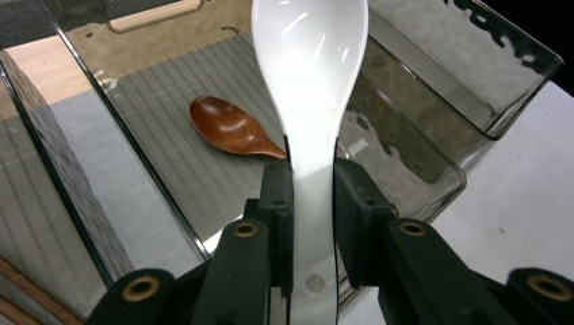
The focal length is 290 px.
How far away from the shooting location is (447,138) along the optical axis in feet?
0.741

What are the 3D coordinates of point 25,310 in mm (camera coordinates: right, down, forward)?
(-147, 83, 164)

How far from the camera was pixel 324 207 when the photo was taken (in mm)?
95

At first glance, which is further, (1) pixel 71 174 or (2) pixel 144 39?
(2) pixel 144 39

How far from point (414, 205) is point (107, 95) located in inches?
10.85

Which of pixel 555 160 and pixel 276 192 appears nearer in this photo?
pixel 276 192

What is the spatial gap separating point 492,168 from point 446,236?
0.332 feet

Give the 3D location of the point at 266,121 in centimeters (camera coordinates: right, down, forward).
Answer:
(-1.8, -3.7, 26.3)

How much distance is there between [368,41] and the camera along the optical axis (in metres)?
0.231

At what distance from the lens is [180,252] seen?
20.1 cm

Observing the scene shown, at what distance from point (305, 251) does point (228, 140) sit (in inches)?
5.90

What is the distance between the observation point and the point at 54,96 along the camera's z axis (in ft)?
0.775

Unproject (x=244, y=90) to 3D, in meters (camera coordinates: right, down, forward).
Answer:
(-0.040, -0.068, 0.275)

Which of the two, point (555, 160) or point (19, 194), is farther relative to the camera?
point (555, 160)

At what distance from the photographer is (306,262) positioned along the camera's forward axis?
3.72 inches

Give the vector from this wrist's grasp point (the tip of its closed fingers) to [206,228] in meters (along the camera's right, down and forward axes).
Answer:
(-0.067, 0.039, 0.096)

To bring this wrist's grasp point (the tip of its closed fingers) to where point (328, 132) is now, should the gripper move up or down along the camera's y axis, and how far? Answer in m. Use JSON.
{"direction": "up", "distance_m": 0.017}

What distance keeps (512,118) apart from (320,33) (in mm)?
203

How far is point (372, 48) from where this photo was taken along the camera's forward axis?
231mm

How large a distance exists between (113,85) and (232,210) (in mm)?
151

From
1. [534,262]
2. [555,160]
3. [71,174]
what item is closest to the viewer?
[71,174]

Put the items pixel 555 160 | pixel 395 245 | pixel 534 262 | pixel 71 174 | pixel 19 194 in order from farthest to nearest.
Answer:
pixel 555 160 → pixel 534 262 → pixel 19 194 → pixel 71 174 → pixel 395 245

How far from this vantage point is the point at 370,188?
7.9 centimetres

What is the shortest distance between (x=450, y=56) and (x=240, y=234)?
0.361 m

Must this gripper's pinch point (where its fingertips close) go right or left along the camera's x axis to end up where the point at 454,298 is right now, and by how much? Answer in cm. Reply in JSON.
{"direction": "right", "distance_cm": 1.8}

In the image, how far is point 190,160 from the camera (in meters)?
0.231

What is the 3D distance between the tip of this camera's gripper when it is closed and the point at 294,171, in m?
0.022
